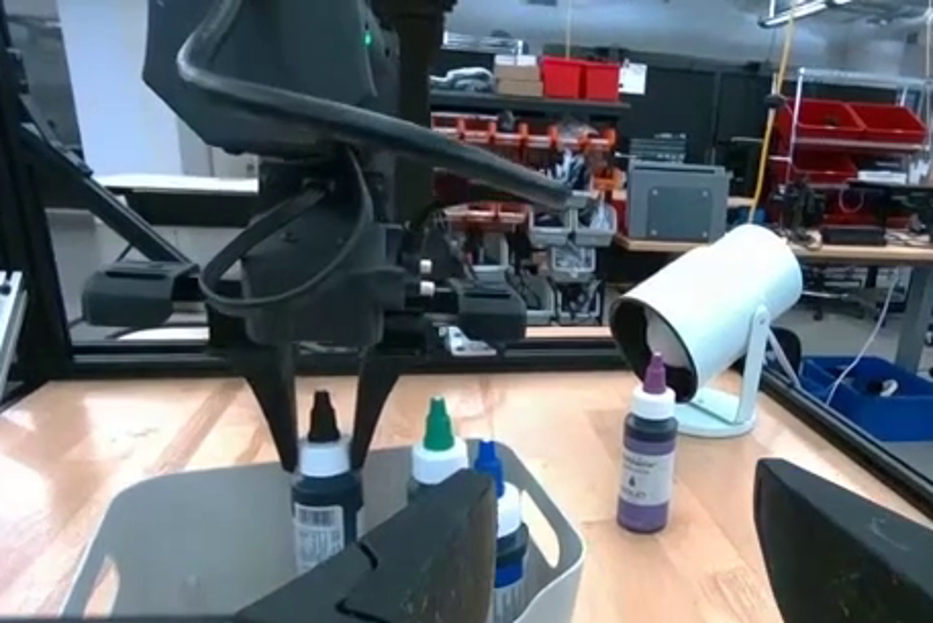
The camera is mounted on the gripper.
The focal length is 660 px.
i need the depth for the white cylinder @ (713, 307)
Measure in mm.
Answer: 552 millimeters
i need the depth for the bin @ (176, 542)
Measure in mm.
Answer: 323 millimeters
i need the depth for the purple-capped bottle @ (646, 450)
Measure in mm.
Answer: 424 millimeters
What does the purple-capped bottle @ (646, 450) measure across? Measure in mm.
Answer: 33 millimeters
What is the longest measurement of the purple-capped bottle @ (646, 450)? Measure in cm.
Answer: 12.2 centimeters
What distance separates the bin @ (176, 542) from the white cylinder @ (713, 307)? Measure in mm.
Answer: 414 millimeters
